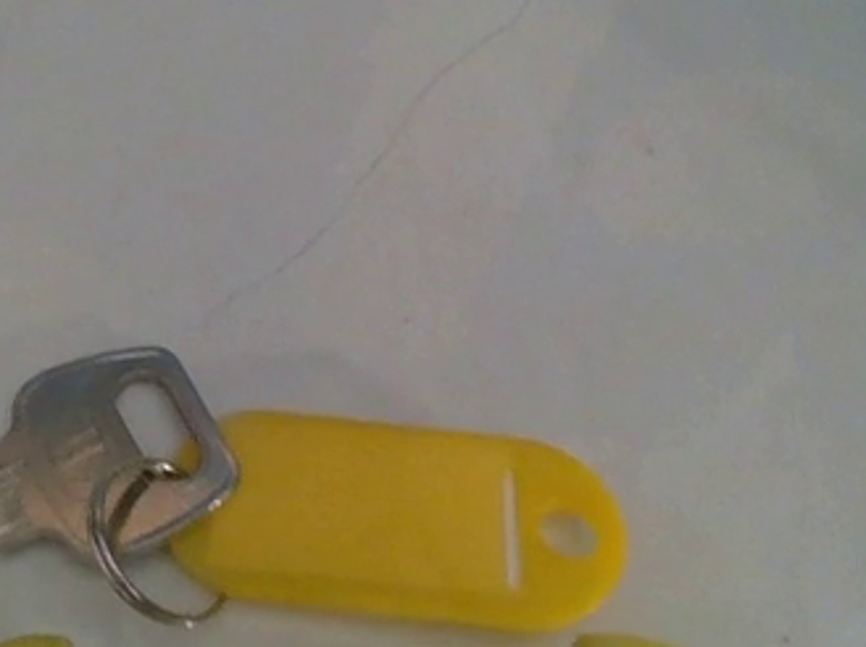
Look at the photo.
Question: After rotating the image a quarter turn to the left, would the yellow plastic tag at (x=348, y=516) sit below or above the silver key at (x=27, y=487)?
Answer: above

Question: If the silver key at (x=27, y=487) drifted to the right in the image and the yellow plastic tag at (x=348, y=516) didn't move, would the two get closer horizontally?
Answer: yes

